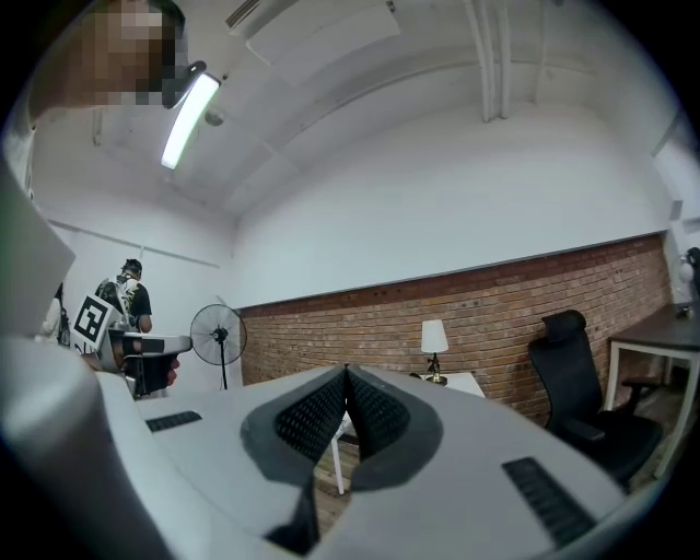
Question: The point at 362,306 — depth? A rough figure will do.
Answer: 1.4 m

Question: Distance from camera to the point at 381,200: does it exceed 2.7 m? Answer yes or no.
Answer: no

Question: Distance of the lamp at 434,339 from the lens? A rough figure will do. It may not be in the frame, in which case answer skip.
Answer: 0.8 m

